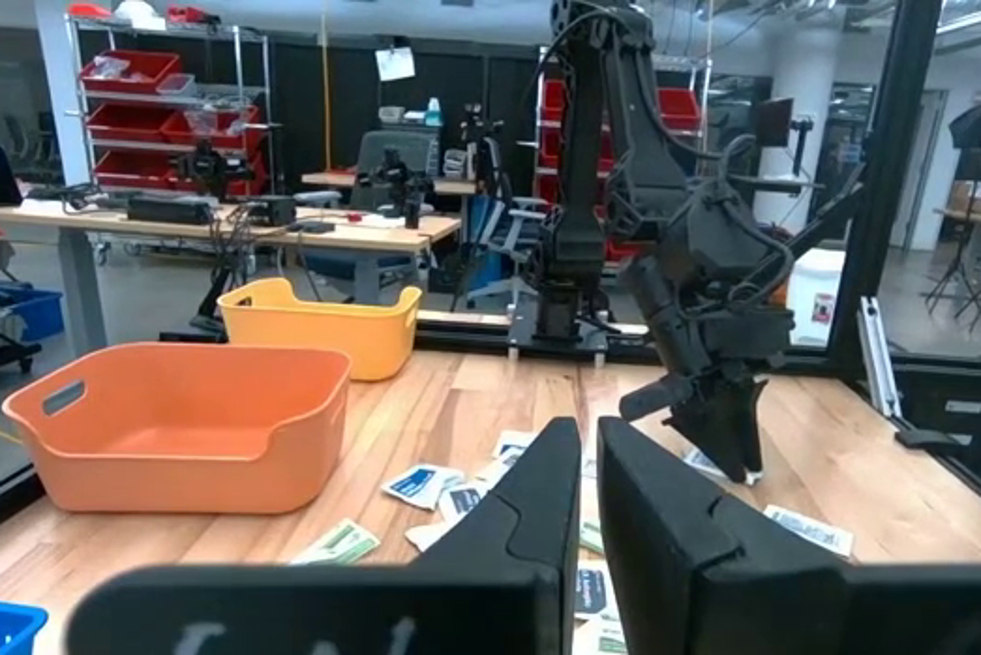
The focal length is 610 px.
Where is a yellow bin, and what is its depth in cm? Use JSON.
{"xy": [274, 319], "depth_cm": 62.6}
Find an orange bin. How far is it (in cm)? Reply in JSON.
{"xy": [169, 425], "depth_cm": 51.0}
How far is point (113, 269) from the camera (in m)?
4.01
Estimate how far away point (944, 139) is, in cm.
480.3
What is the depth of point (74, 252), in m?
2.48
